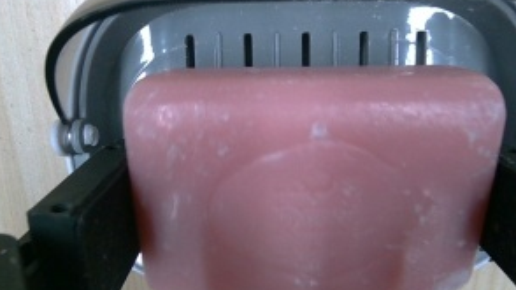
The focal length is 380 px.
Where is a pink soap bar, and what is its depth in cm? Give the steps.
Pixel: (311, 171)
Edge pixels: (134, 186), (491, 181)
Span in the image = √((491 - 134)² + (186 - 181)²) = 357 px
True span ≈ 7.3 cm
Distance from the camera = focal length · true span / span in the image = 380 · 7.3 / 357 = 7.8 cm
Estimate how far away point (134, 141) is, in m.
0.074
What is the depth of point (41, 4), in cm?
13.4
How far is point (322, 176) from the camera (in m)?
0.075
